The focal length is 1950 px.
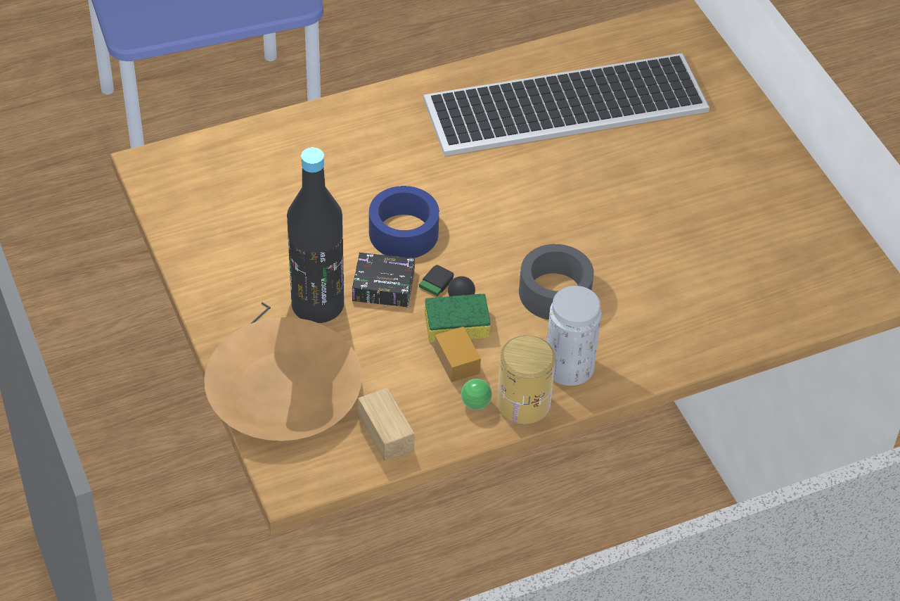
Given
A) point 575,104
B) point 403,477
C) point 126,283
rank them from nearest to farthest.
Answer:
point 403,477 → point 575,104 → point 126,283

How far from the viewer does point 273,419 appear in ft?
8.780

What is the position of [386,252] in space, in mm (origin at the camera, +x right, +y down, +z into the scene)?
(-94, -70, 2878)

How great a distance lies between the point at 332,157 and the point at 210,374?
0.472 metres

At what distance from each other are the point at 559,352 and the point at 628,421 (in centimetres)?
119.0

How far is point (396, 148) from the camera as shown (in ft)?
9.938

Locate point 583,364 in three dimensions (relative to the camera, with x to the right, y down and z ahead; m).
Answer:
(0.184, 0.089, 2.696)

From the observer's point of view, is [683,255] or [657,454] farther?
[657,454]

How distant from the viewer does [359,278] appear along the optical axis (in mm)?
2813

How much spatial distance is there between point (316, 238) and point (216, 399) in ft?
0.851

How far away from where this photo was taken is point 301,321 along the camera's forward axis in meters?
2.765

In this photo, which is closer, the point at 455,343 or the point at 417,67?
the point at 455,343

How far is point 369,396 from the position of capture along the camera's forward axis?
266.3 centimetres

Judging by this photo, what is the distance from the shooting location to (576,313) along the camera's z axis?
8.636 ft

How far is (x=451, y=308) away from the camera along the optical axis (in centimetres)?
277.6

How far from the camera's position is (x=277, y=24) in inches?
153.18

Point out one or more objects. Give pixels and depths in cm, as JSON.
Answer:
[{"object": "can", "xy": [526, 379], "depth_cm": 260.8}]

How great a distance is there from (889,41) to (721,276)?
1916mm
